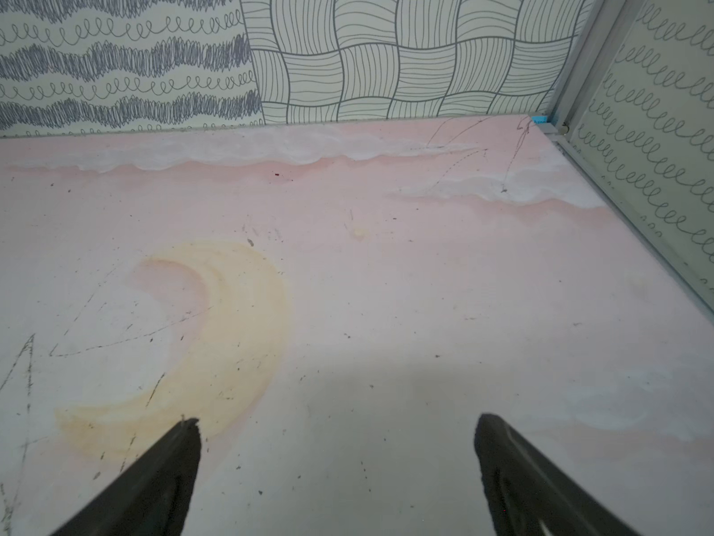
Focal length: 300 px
<question>What is the depth separation between the spot at [270, 216] and the spot at [340, 31], the farther of the two? [centimeters] Tell me briefly.</question>
<answer>By about 7.4 centimetres.</answer>
<question>Distance from camera: which is greater, the spot at [368, 281] or the spot at [308, 419]? Tell me briefly.</question>
<answer>I'd go with the spot at [368, 281].</answer>
<question>Is the spot at [122, 300] or is the spot at [63, 235] the farther one from the camera? Tell me briefly.</question>
<answer>The spot at [63, 235] is further away.</answer>
<question>depth from camera for the spot at [226, 227]
[centimeters] Tell me briefly.</question>
<answer>It's about 25.6 centimetres away.</answer>
<question>The spot at [122, 300] is how far from the spot at [270, 216]? [centimeters] Tell me briefly.</question>
<answer>It's about 12.8 centimetres.</answer>
